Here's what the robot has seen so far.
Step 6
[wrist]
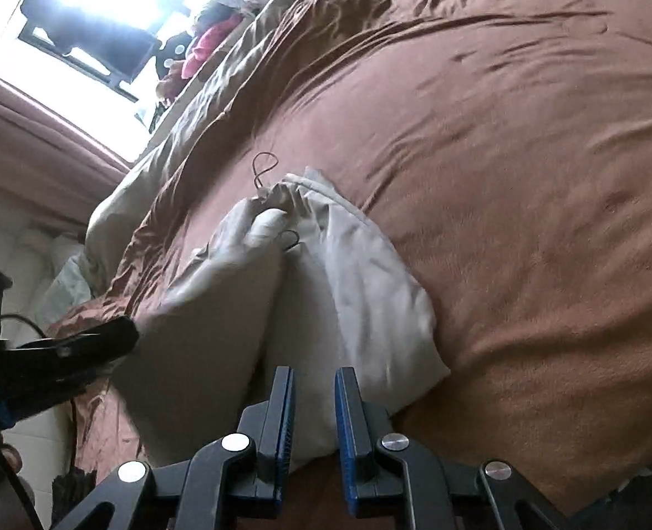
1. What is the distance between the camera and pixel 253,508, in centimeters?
6 cm
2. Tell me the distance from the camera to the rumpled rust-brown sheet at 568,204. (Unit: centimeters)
16 cm
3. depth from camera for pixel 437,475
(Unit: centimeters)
6 cm
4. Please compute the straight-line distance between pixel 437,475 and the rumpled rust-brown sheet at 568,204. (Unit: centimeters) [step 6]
17 cm
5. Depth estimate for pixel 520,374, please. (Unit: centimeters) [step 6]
14 cm
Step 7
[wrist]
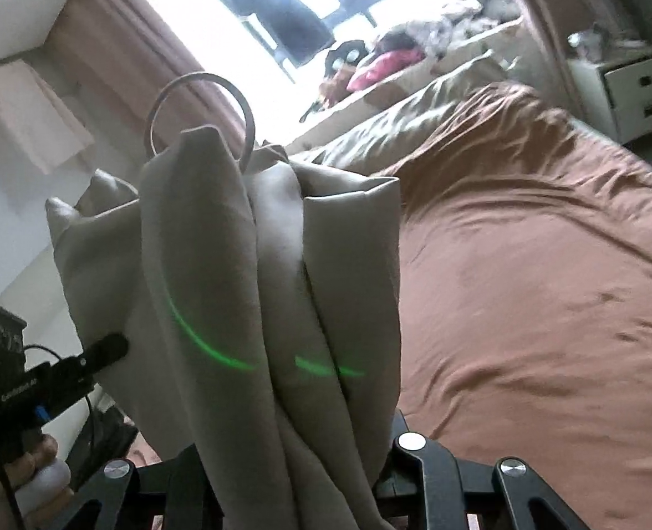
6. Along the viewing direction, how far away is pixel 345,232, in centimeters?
8 cm
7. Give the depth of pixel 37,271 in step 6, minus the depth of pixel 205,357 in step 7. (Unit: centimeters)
132 cm
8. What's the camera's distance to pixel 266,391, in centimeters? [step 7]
7 cm
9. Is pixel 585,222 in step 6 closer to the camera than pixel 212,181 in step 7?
Nope
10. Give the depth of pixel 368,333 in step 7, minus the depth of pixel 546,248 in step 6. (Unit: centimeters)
-8 cm
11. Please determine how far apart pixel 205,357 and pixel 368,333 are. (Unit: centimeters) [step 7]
4 cm
